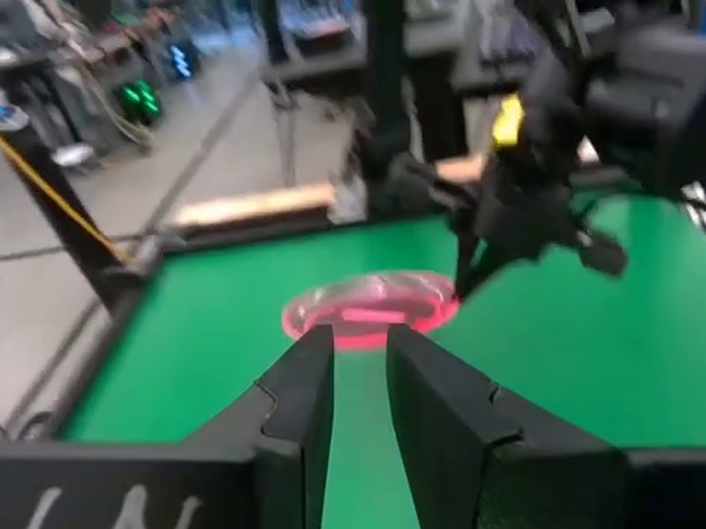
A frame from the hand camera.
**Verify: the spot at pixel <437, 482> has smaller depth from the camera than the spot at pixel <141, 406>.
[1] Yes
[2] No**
1

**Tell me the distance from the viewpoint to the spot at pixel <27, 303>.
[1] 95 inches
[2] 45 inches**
1

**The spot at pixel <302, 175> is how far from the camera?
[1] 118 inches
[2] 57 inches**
1

